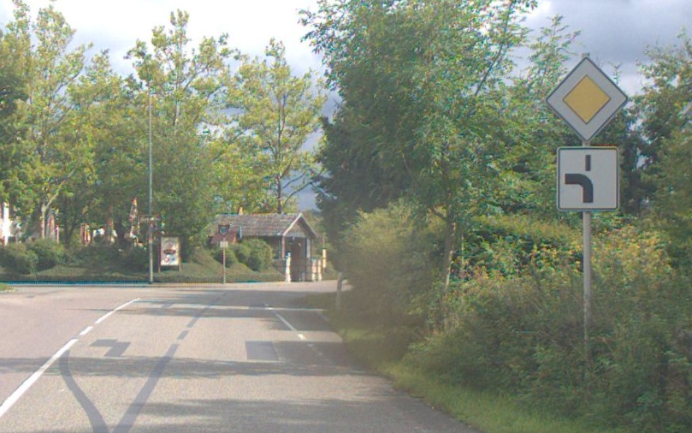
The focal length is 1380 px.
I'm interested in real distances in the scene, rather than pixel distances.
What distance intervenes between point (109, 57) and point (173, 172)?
8.98 m

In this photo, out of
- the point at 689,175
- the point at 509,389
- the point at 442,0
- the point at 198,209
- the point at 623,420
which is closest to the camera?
the point at 623,420

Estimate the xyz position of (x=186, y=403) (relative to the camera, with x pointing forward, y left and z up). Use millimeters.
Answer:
(15099, 1761, -1968)

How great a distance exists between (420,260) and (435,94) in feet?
8.38

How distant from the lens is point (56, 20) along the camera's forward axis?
245 ft

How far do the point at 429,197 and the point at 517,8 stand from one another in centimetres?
297

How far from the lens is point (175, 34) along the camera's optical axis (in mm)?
78307

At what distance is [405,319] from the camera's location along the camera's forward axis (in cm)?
2229

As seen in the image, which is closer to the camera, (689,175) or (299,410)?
(299,410)

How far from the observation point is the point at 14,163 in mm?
54330

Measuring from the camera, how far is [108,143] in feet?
250

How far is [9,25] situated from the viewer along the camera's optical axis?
74.7 m

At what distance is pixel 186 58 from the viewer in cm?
7957

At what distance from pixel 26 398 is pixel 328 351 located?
32.5 ft

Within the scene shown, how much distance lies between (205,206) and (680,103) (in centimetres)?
4508

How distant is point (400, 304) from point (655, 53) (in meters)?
8.37

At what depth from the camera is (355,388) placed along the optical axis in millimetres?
17531

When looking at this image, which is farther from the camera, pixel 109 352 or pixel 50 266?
pixel 50 266

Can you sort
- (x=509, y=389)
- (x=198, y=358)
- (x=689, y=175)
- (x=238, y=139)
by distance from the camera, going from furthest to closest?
(x=238, y=139), (x=689, y=175), (x=198, y=358), (x=509, y=389)

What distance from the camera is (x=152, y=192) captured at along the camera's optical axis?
68.3 metres

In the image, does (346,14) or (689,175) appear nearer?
(346,14)

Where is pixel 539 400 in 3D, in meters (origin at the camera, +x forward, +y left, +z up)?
(13.87, -1.90, -1.73)

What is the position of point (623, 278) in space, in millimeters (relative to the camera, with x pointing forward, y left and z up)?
(16877, -3286, -708)
